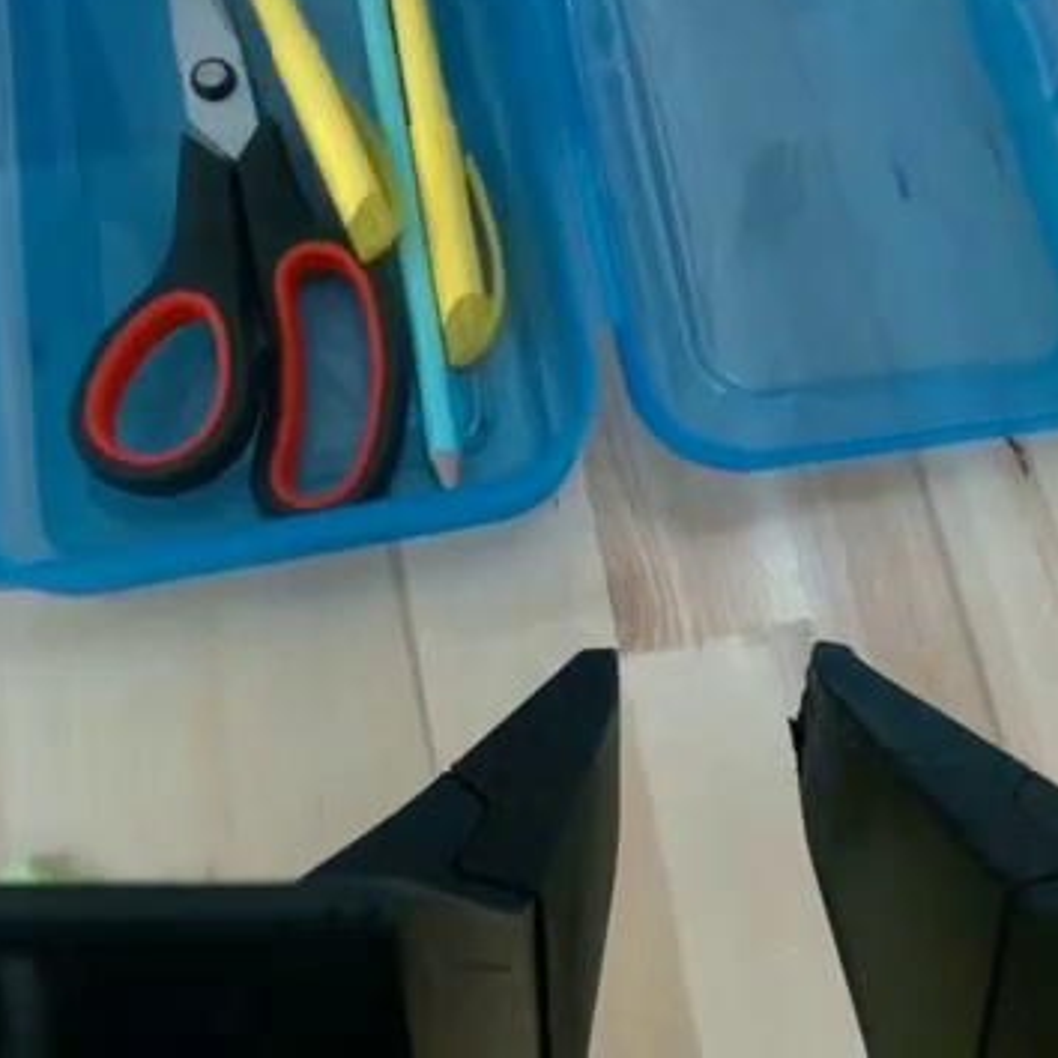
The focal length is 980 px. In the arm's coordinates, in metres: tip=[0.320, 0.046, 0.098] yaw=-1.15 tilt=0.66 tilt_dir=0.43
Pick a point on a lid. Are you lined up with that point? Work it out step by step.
Lid: at (901, 267)
Spot straight below the gripper: (670, 756)
Error right in the image ≈ 0.059 m
Error up in the image ≈ 0.117 m
Image right, in the arm's axes = (cos(yaw), sin(yaw)) = (cos(-1.15), sin(-1.15)) = (0.408, -0.913)
Image up, in the arm's axes = (-sin(yaw), cos(yaw)) = (0.913, 0.408)
Move = error right × image right + error up × image up = 0.059 × (0.408, -0.913) + 0.117 × (0.913, 0.408) = (0.131, -0.006) m
Goal = tip + move = (0.320, 0.046) + (0.131, -0.006) = (0.451, 0.040) m
Distance to move = √(0.131² + (-0.006)²) = 0.131 m
Lined up (within 0.02 m)? 0.131 ≥ 0.02, so no
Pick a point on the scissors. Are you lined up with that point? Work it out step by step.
Scissors: at (252, 240)
Spot straight below the gripper: (670, 756)
Error right in the image ≈ -0.094 m
Error up in the image ≈ 0.112 m
Image right, in the arm's axes = (cos(yaw), sin(yaw)) = (cos(-1.15), sin(-1.15)) = (0.408, -0.913)
Image up, in the arm's axes = (-sin(yaw), cos(yaw)) = (0.913, 0.408)
Move = error right × image right + error up × image up = -0.094 × (0.408, -0.913) + 0.112 × (0.913, 0.408) = (0.064, 0.132) m
Goal = tip + move = (0.320, 0.046) + (0.064, 0.132) = (0.384, 0.178) m
Distance to move = √(0.064² + 0.132²) = 0.147 m
Lined up (within 0.02 m)? 0.147 ≥ 0.02, so no
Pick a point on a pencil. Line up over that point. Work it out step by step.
Pencil: at (378, 28)
Spot straight below the gripper: (670, 756)
Error right in the image ≈ -0.070 m
Error up in the image ≈ 0.172 m
Image right, in the arm's axes = (cos(yaw), sin(yaw)) = (cos(-1.15), sin(-1.15)) = (0.408, -0.913)
Image up, in the arm's axes = (-sin(yaw), cos(yaw)) = (0.913, 0.408)
Move = error right × image right + error up × image up = -0.070 × (0.408, -0.913) + 0.172 × (0.913, 0.408) = (0.128, 0.134) m
Goal = tip + move = (0.320, 0.046) + (0.128, 0.134) = (0.448, 0.180) m
Distance to move = √(0.128² + 0.134²) = 0.185 m
Lined up already (within 0.02 m)? 0.185 ≥ 0.02, so no
